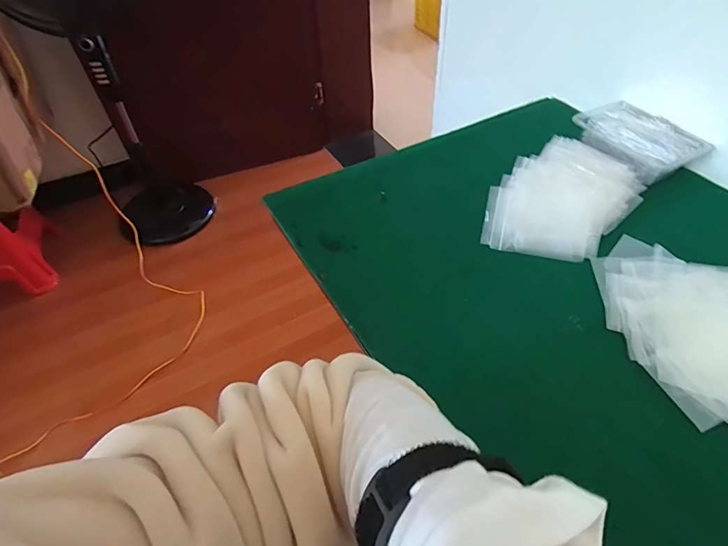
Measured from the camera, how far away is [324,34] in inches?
70.13

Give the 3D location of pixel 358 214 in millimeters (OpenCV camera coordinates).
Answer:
(-6, -84, 614)

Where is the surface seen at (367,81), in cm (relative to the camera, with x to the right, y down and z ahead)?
(2.1, -86.8, 195.5)

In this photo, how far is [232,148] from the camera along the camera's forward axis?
1901mm

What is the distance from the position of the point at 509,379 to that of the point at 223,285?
3.839 ft

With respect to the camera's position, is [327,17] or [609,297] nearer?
[609,297]

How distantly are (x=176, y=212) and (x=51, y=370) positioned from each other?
658mm

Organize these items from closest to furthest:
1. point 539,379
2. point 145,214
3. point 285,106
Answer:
point 539,379 < point 145,214 < point 285,106

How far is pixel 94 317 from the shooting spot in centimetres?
145.2

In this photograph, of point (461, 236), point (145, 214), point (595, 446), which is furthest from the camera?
point (145, 214)

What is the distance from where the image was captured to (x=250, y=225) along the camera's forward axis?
5.383ft

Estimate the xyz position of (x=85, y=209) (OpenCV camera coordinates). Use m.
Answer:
(-0.954, -0.220, 1.553)

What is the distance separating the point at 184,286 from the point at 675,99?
4.655 ft

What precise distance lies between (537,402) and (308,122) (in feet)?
5.690

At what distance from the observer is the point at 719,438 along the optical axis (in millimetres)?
389

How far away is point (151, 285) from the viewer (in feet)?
4.857

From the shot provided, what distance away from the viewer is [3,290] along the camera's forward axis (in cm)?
147.0

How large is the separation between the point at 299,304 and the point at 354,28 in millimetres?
1182

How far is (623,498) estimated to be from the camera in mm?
402

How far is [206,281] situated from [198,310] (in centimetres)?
10.7

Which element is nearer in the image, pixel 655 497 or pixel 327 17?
pixel 655 497

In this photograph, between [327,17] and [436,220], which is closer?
[436,220]

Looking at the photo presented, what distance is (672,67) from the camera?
75.5cm
